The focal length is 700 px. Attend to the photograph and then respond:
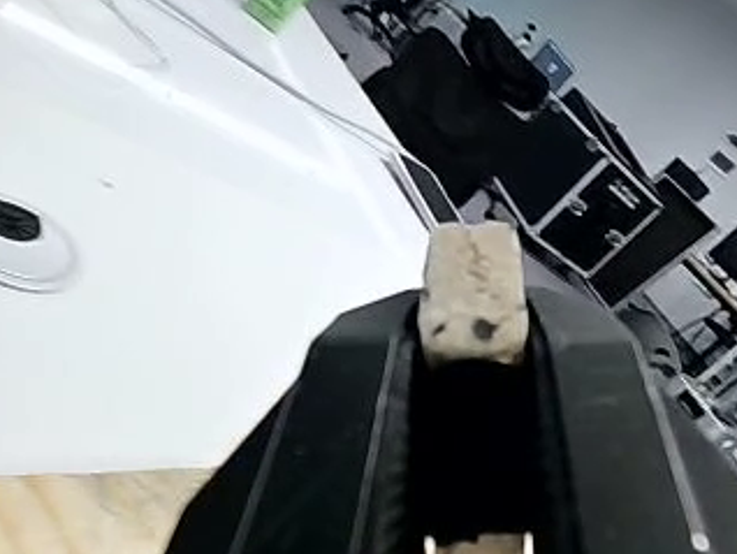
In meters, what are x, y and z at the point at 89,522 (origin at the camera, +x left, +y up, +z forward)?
(0.079, -0.070, 0.217)

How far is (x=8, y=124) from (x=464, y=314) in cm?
36.9

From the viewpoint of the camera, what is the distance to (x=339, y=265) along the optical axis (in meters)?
0.534

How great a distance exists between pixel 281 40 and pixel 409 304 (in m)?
0.911

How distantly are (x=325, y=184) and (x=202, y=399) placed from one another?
1.168 feet

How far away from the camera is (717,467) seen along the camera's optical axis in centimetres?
5.8

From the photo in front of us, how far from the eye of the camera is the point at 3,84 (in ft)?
1.344

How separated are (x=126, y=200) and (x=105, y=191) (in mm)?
11

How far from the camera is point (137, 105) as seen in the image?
19.77 inches

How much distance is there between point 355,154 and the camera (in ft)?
2.612

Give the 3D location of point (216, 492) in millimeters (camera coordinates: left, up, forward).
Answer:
(13, -19, 65)

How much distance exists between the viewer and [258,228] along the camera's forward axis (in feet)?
1.594

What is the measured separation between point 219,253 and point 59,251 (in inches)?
4.15

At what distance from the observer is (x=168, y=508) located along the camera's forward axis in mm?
238

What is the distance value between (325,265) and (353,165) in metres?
0.257

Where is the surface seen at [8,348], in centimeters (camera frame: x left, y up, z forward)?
(12.9, -2.6, 27.7)

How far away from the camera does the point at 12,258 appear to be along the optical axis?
1.016 feet

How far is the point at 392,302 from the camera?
0.288 ft
